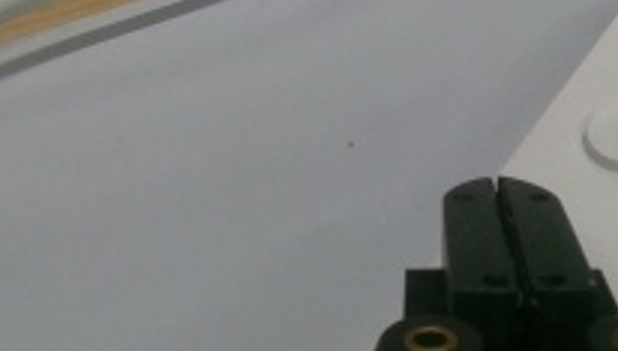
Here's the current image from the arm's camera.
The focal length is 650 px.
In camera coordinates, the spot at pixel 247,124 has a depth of 0.183 m.
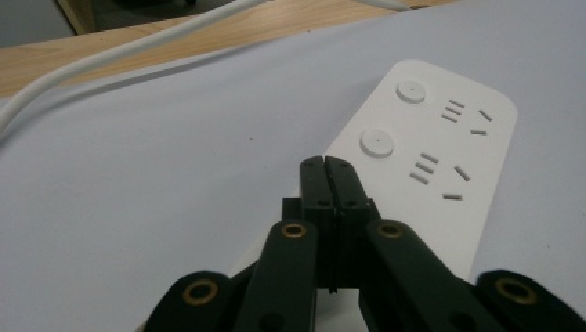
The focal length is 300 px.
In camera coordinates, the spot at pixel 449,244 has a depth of 0.106 m.
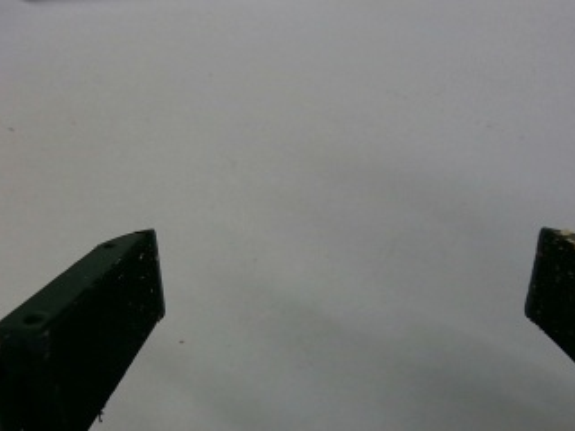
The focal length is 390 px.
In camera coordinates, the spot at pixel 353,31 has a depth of 0.232 m.
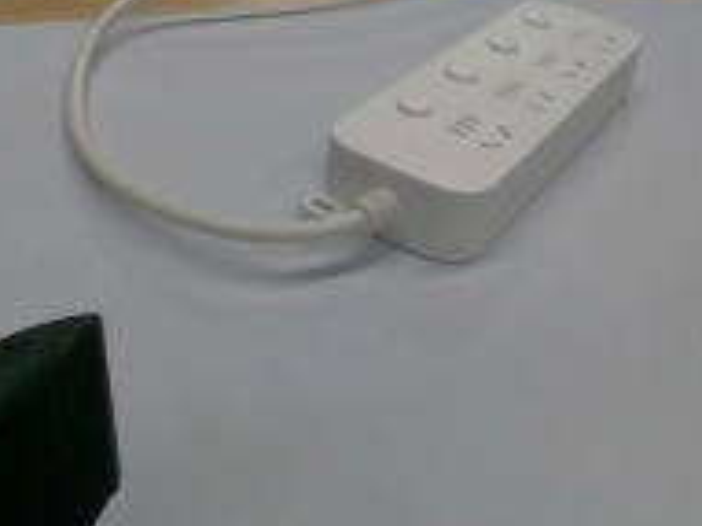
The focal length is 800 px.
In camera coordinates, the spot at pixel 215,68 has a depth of 0.397 m.
